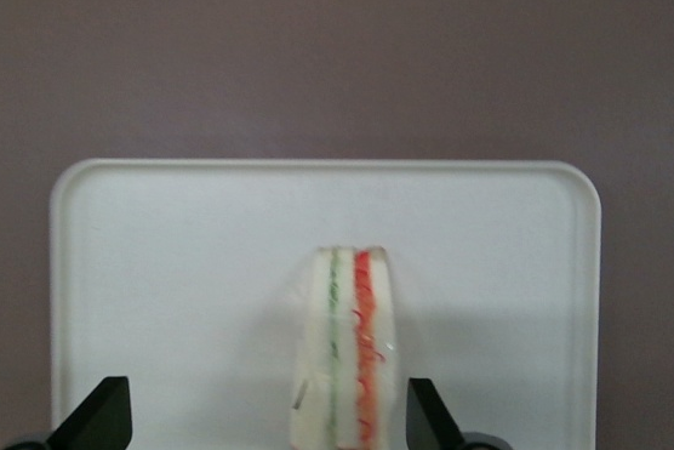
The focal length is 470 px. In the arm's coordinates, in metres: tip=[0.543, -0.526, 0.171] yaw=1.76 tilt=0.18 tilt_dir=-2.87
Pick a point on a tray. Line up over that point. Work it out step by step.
Tray: pixel (181, 258)
Spot straight below the gripper: (292, 311)
Error right in the image ≈ -0.079 m
Error up in the image ≈ 0.036 m
Image right, in the arm's axes = (cos(yaw), sin(yaw)) = (cos(1.76), sin(1.76)) = (-0.188, 0.982)
Image up, in the arm's axes = (-sin(yaw), cos(yaw)) = (-0.982, -0.188)
Move = error right · image right + error up · image up = -0.079 · (-0.188, 0.982) + 0.036 · (-0.982, -0.188) = (-0.020, -0.084) m
Target = tip + move = (0.543, -0.526) + (-0.020, -0.084) = (0.523, -0.610) m
Length of the move = √((-0.020)² + (-0.084)²) = 0.086 m
Lined up to begin with (within 0.02 m)? 0.086 ≥ 0.02, so no
